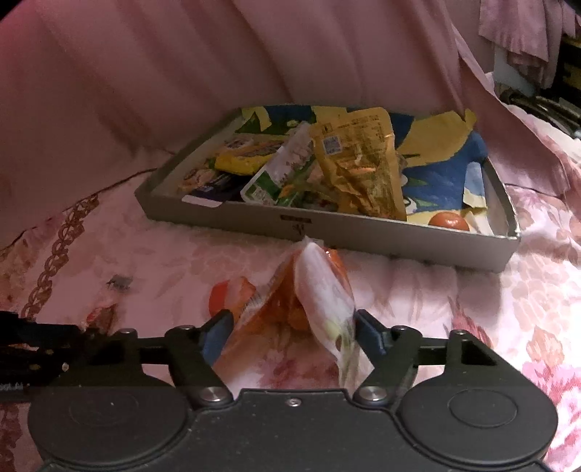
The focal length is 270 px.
Q: Can you tell how far the pink curtain @ (217, 73) is from the camera? Reply in plain English.
A: 13.9 inches, roughly.
Q: Say which is nearer to the lens: the point at (270, 130) or the point at (326, 153). Reply in plain English.
A: It looks like the point at (326, 153) is nearer.
Q: How far does the camera sit from the grey cardboard tray @ (363, 236)? Reply in plain English.
A: 7.5 inches or so.
Q: Which is the closer of the two, the point at (489, 297) or the point at (484, 205)? Reply in plain English.
A: The point at (489, 297).
Q: Estimate the distance from the camera to the point at (133, 298). Reply in plain English.
A: Roughly 7.6 inches.
